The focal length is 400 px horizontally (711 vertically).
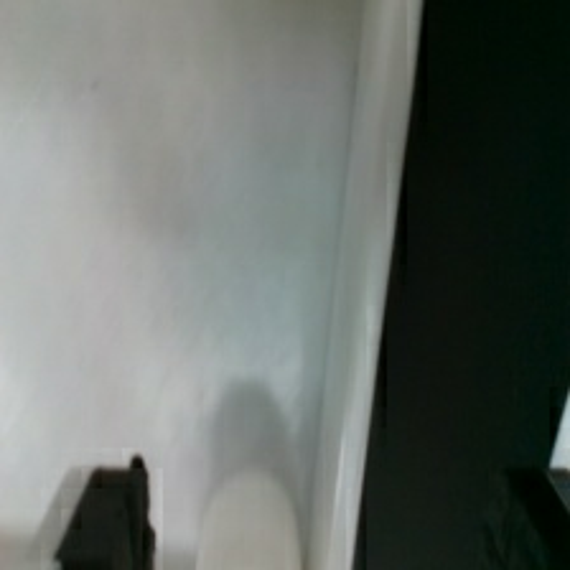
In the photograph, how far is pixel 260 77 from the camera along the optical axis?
0.378ft

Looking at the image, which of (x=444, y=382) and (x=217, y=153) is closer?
(x=217, y=153)

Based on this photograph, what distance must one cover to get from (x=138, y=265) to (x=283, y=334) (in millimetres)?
47

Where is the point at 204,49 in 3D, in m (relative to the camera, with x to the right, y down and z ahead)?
(-0.024, -0.036, 0.112)

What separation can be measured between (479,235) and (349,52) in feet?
0.180

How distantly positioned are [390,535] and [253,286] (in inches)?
2.99

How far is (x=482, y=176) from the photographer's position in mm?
127

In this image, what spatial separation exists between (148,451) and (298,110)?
0.263ft

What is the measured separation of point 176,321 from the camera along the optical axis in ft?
0.418

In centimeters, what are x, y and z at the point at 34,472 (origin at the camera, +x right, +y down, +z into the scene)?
(-8.4, 3.5, 13.2)

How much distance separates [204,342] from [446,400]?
0.276ft

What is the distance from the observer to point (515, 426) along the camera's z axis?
0.145m

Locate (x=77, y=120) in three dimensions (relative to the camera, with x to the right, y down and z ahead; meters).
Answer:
(-0.059, -0.025, 0.113)

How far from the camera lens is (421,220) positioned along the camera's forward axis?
128mm

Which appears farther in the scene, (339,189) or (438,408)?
(438,408)

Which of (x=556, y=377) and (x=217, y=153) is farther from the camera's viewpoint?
(x=556, y=377)

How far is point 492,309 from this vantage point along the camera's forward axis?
136 mm

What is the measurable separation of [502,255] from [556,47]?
38mm

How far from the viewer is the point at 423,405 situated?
0.141 m

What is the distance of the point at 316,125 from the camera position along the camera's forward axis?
0.391 feet

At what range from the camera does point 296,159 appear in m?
0.121
